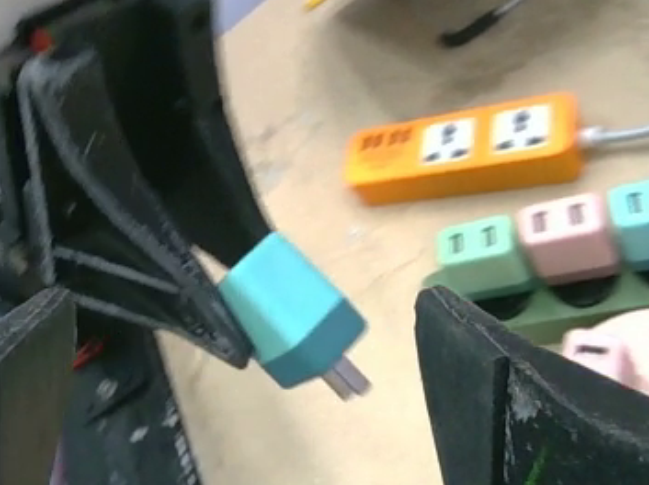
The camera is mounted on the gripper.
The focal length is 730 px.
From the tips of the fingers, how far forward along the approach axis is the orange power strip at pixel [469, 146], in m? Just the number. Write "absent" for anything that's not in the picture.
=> 0.258
